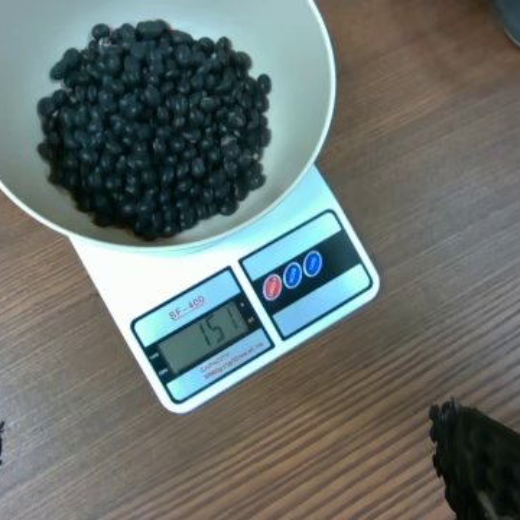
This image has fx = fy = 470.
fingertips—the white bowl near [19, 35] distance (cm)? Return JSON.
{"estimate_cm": 23}
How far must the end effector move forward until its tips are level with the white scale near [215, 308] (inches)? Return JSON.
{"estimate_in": 6}
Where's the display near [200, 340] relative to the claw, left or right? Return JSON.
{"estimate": "left"}
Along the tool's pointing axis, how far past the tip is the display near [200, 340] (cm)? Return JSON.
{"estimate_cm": 15}
